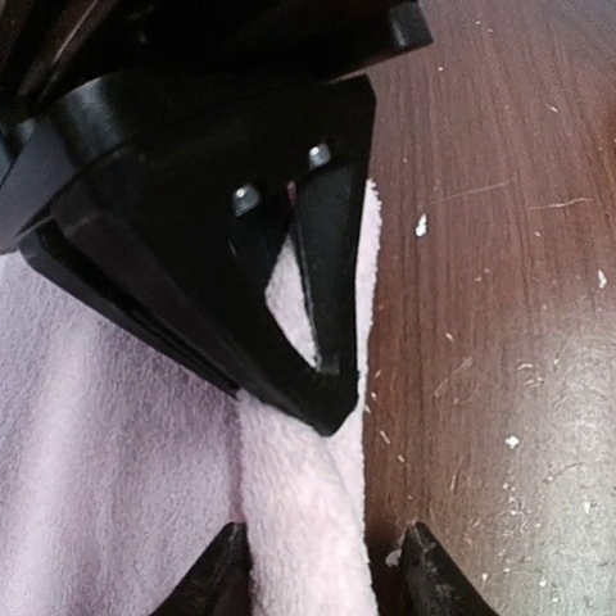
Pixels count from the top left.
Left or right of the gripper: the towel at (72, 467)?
Easy: left.
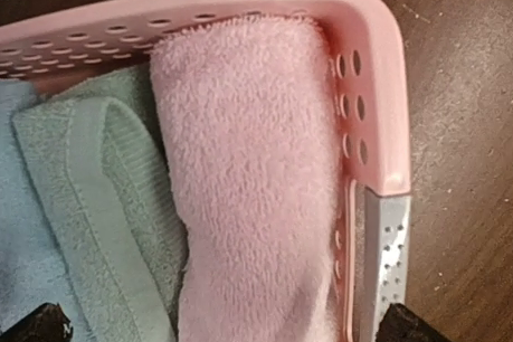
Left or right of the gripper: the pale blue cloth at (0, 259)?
Easy: left.
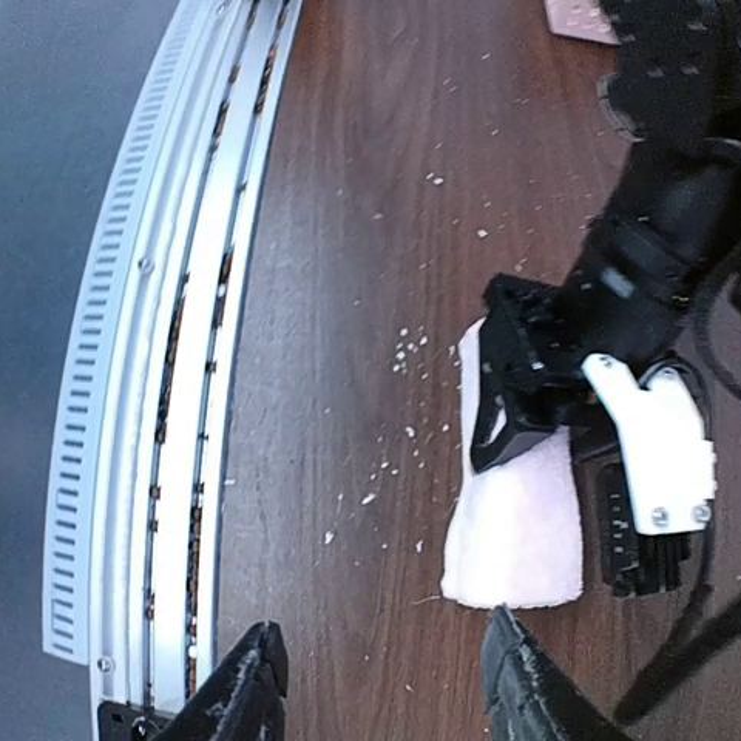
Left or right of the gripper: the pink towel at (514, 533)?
Easy: right.
